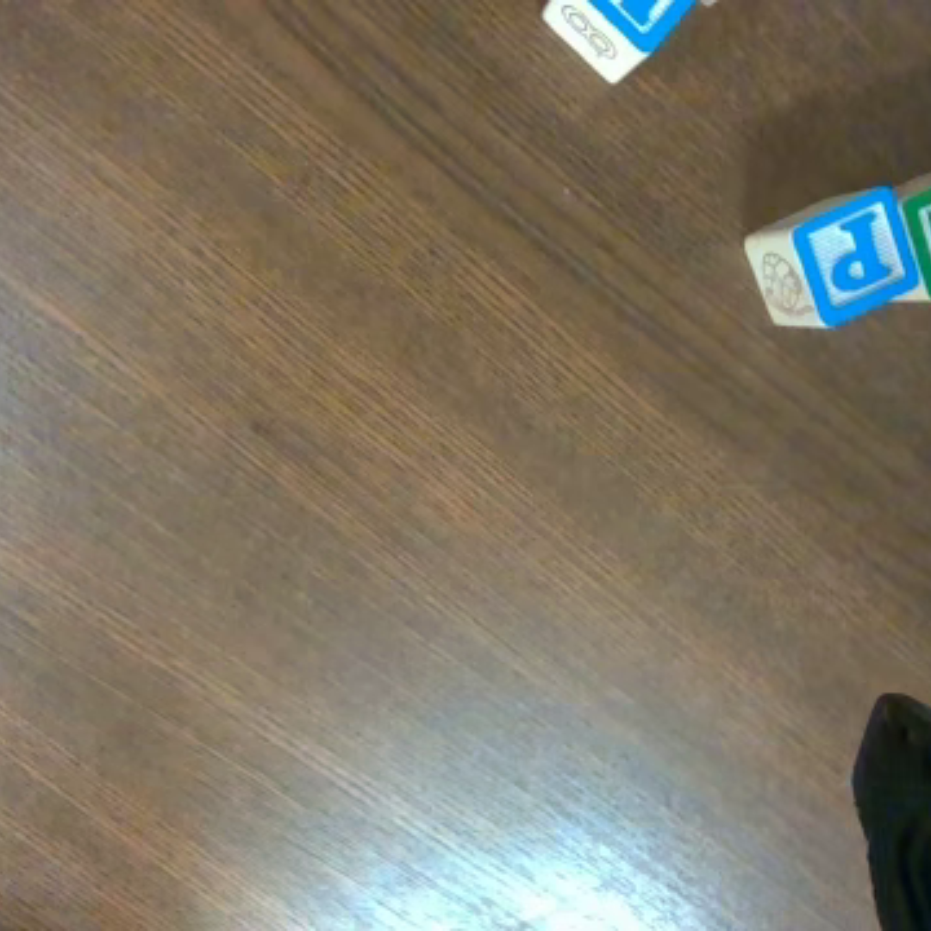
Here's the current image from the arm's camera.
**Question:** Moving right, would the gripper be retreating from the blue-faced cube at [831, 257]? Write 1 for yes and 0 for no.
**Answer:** 0

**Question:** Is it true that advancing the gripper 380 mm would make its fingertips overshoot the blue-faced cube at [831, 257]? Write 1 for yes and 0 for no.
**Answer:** 1

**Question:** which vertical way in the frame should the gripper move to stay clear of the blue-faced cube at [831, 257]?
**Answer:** down

